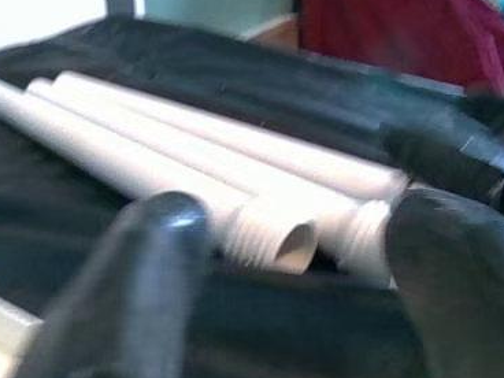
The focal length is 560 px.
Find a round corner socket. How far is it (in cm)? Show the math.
Location: (270, 234)
Edge pixels: (227, 226), (316, 242)
Apparent span = √((316 - 227)² + (242 - 226)²) = 90 px
Actual span ≈ 5.6 cm
Distance = focal length × actual span / apparent span = 560 × 5.6 / 90 = 34.8 cm
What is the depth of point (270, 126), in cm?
50.7
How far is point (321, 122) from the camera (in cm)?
52.0
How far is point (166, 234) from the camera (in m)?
0.083
